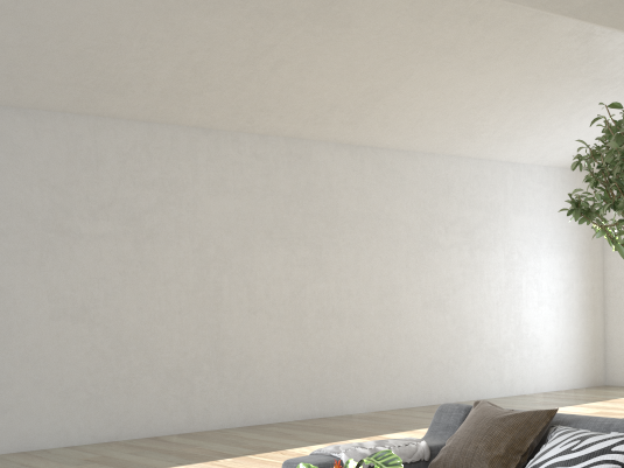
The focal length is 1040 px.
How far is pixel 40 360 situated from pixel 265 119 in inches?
116

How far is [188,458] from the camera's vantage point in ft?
26.2

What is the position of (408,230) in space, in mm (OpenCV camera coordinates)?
(1038, -41, 11186)

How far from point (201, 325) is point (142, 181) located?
1376mm

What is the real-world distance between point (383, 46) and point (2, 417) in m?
4.38

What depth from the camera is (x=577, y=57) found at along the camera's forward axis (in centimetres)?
1009

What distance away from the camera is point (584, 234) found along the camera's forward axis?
12.8 metres

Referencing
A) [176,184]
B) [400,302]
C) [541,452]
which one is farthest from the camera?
[400,302]

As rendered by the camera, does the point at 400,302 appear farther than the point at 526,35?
Yes

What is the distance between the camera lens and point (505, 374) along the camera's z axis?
11.9m

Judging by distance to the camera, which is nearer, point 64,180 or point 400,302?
point 64,180

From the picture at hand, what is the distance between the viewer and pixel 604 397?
37.3ft

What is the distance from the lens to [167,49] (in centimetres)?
859

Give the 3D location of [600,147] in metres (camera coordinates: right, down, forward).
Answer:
(1.21, -0.37, 4.28)

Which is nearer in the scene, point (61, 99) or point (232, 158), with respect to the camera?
point (61, 99)

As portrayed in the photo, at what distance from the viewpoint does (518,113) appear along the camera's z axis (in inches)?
432

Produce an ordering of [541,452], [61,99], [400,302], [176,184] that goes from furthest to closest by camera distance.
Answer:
[400,302] > [176,184] > [61,99] > [541,452]

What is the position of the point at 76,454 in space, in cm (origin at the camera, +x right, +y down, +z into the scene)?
(-183, 174, 844)

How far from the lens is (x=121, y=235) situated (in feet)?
30.7

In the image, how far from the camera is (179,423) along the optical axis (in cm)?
953

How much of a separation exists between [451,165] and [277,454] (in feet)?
15.7

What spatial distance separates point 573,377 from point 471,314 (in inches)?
75.6

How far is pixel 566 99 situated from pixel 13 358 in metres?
6.01
